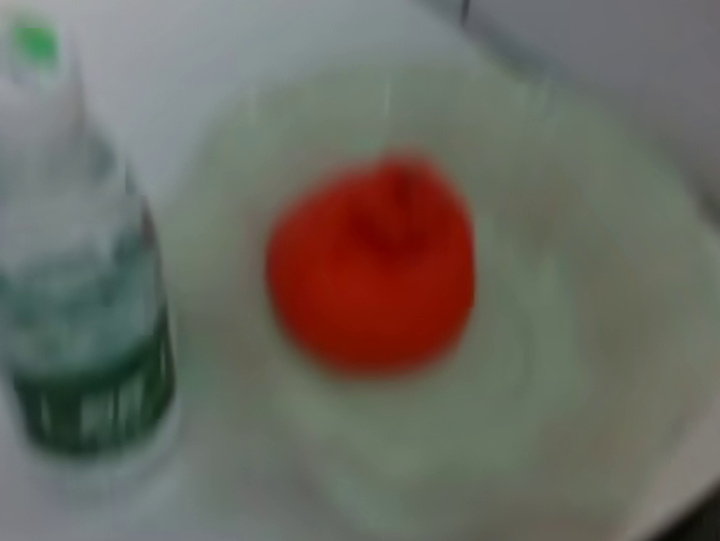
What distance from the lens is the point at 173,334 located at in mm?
370

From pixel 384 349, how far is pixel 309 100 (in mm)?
114

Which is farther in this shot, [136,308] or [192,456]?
[192,456]

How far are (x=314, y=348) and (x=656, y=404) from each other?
12.9 centimetres

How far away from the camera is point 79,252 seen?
29.9 centimetres

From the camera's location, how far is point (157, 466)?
392mm

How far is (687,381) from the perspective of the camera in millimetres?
386

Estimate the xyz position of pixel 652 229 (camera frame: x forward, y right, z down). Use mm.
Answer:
(426, 118, -16)

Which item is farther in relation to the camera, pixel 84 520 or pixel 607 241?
pixel 607 241

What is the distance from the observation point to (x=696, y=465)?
41.1 cm

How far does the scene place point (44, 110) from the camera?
0.26 m

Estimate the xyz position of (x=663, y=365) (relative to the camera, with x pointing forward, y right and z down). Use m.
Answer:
(0.395, 0.113, 0.036)

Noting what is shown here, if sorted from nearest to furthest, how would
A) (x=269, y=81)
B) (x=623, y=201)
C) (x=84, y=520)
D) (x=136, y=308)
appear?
1. (x=136, y=308)
2. (x=84, y=520)
3. (x=623, y=201)
4. (x=269, y=81)

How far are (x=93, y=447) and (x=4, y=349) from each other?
5.3 centimetres

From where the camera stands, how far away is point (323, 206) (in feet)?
1.32

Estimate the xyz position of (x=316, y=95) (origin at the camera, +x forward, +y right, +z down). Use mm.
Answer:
(447, -18, -74)

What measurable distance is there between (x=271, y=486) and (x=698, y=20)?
0.861 ft

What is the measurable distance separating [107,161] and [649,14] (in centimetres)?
27.4

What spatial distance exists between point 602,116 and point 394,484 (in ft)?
0.59

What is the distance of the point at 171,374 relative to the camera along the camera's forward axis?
0.37 m

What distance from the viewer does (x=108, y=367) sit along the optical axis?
0.33 metres

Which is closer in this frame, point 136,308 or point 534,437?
point 136,308

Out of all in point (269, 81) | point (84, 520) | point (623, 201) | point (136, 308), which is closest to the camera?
point (136, 308)
